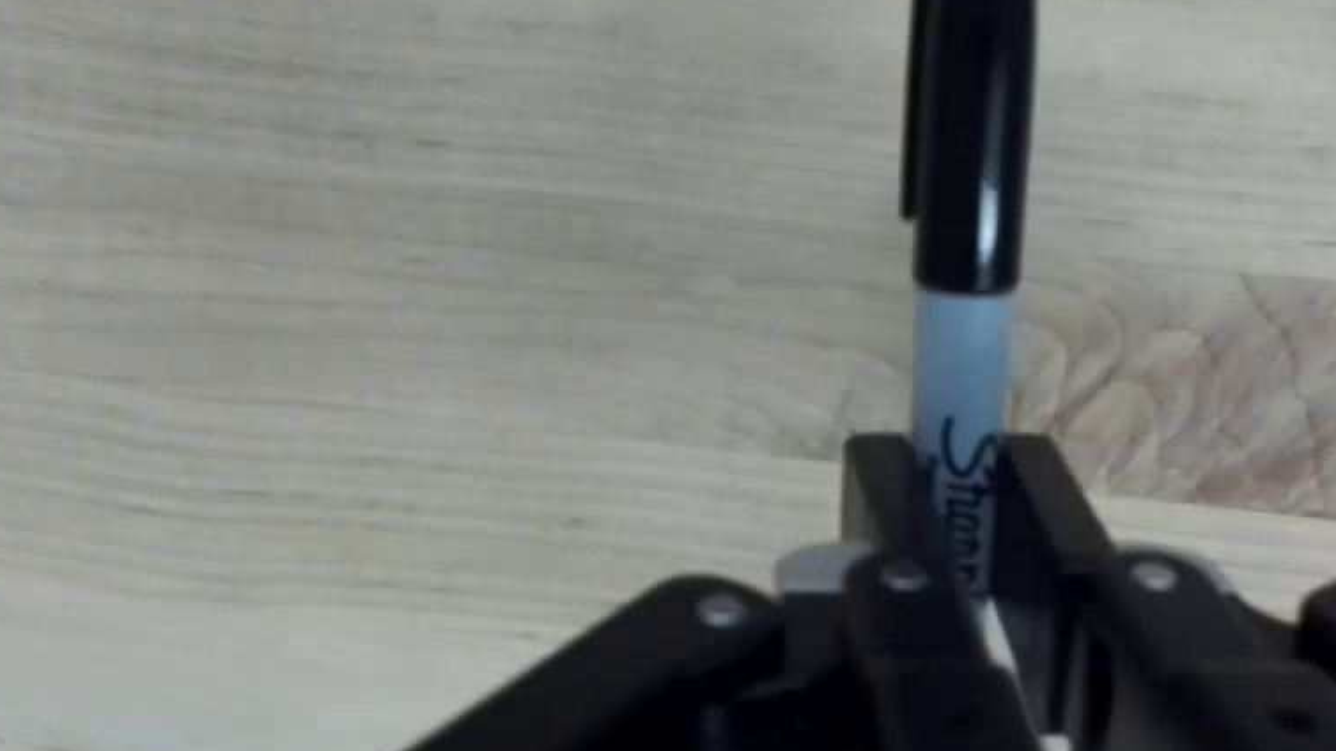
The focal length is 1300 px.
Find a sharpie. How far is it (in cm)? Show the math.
Pixel: (970, 73)
Opposite edges: (902, 210), (1022, 218)
Apparent size = √((1022 - 902)² + (218 - 210)²) = 120 px
True size ≈ 1.5 cm
Depth = focal length × true size / apparent size = 1300 × 1.5 / 120 = 16.2 cm
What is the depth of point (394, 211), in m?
0.228
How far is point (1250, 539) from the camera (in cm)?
23.4
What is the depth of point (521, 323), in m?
0.232
